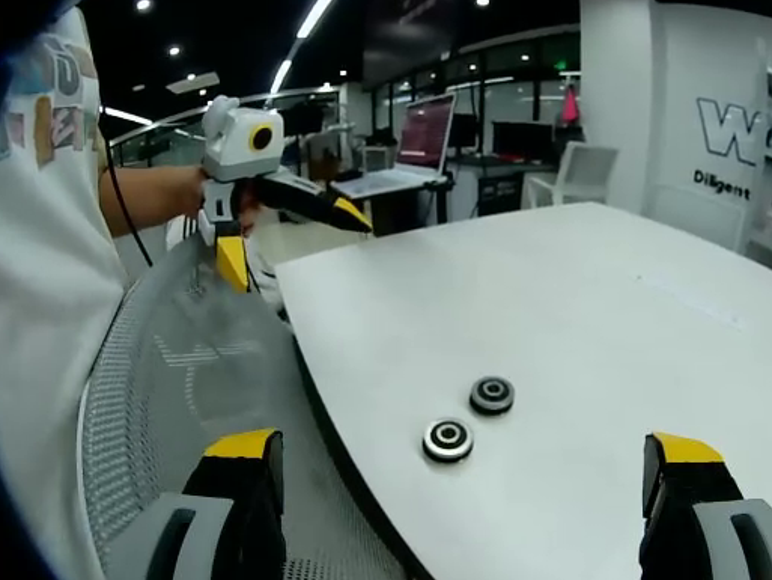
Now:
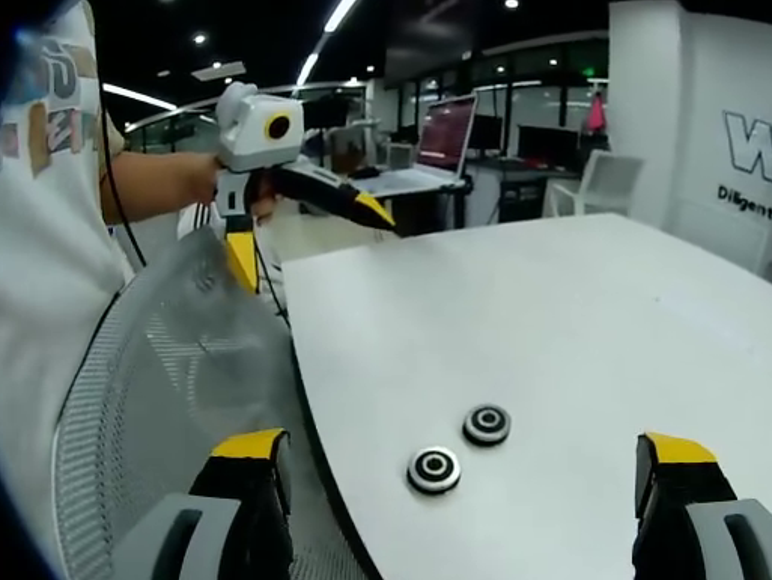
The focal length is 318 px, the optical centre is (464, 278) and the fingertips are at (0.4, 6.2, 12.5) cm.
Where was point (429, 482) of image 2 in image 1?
[444, 450]
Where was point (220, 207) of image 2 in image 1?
[209, 213]
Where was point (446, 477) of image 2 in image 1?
[460, 445]
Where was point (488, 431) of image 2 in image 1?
[493, 400]
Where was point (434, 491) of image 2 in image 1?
[449, 459]
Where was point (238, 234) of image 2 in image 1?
[228, 238]
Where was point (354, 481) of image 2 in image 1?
[372, 458]
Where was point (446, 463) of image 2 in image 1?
[459, 432]
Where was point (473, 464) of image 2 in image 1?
[482, 432]
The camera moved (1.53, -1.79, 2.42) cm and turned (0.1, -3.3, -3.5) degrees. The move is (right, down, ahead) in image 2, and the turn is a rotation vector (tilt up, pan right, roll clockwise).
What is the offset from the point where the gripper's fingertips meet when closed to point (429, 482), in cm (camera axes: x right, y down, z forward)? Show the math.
Same point in image 1: (444, 450)
Lens distortion: too large to triangulate
Depth by eye ≈ 20.7 cm
Right of the camera ≈ -2.7 cm
Down from the camera ≈ 15.6 cm
From the fingertips = (right, down, depth) - fingertips = (-2.7, 15.6, 20.7) - (0.4, 6.2, 12.5) = (-3.1, 9.4, 8.2) cm
Would closing now pinch that exact spot? no
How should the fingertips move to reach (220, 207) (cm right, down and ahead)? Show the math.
Same point in image 1: (209, 213)
Lens distortion: too large to triangulate
Depth by eye ≈ 21.1 cm
Right of the camera ≈ -21.2 cm
Down from the camera ≈ -6.2 cm
From the fingertips = (right, down, depth) - fingertips = (-21.2, -6.2, 21.1) - (0.4, 6.2, 12.5) = (-21.6, -12.4, 8.6) cm
Would closing now pinch that exact spot? no
